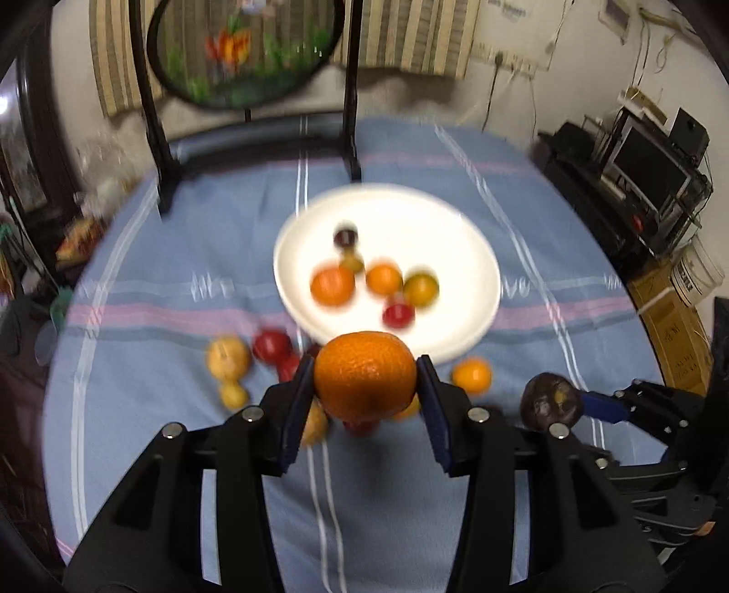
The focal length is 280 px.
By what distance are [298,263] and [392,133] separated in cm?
40.2

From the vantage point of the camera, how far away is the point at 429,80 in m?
0.855

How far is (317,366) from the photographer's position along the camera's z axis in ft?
0.354

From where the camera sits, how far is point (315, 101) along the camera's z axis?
905mm

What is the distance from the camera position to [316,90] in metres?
0.864

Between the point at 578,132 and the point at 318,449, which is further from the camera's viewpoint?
the point at 578,132

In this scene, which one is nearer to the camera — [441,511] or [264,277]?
[441,511]

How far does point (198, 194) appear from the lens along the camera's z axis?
401mm

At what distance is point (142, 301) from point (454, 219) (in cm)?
42.1

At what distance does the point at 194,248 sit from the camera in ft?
1.075

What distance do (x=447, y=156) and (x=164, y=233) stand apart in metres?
0.523

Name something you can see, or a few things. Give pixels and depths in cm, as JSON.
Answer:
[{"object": "orange", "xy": [365, 374], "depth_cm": 9.9}, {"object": "white plate", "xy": [456, 219], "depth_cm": 35.4}]

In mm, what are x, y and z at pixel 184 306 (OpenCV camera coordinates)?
(-209, 20, 278)

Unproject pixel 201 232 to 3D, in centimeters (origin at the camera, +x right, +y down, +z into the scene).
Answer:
(-23.1, -8.0, 34.6)

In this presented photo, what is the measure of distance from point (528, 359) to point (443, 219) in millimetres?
212

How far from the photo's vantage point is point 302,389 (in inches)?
3.70

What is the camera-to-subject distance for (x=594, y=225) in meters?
0.785

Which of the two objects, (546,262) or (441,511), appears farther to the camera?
(546,262)
